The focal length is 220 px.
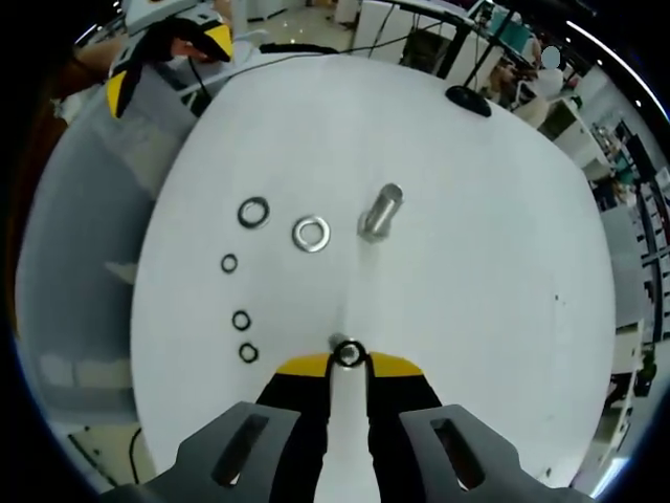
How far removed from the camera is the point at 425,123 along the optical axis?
10.93 inches

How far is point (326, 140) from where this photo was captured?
242 millimetres

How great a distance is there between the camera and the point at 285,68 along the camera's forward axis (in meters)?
0.291

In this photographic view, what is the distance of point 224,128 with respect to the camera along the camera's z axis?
0.236 m

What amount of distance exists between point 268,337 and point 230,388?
0.213 ft

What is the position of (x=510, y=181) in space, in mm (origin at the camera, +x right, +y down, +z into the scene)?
(278, -122, 273)

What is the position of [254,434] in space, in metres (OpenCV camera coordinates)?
(-0.026, 0.053, 0.046)

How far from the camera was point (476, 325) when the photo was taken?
0.661 feet

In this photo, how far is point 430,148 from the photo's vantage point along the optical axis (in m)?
0.261

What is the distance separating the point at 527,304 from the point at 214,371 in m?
0.375

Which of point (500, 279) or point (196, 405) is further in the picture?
point (500, 279)

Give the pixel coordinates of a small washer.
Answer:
(350, 353)

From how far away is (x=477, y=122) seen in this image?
309 mm

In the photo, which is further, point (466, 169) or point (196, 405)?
point (466, 169)

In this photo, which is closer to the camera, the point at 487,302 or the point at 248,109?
the point at 487,302

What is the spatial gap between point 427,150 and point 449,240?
0.130 m

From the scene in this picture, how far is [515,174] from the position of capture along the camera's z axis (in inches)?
11.14

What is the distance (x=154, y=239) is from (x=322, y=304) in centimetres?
20.6
